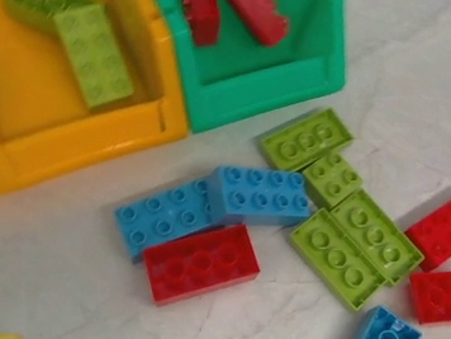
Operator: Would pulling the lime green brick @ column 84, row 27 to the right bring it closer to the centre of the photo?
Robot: yes
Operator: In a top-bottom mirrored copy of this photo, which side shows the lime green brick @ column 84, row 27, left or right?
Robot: left
